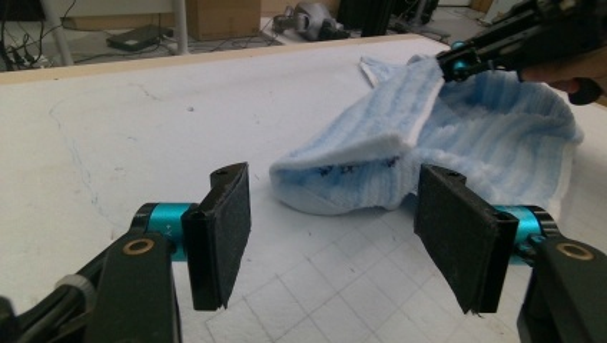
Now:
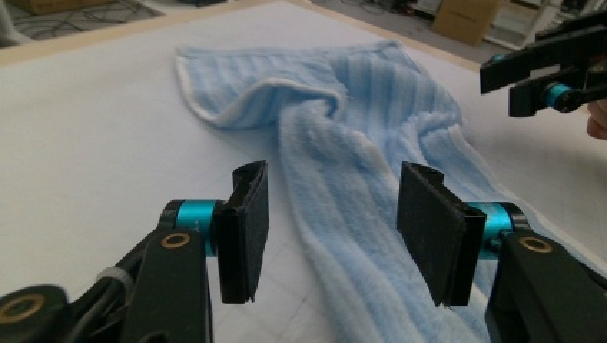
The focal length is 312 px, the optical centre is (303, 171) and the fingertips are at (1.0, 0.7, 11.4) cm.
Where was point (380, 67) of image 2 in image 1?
[511, 81]
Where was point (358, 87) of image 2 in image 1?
[490, 95]
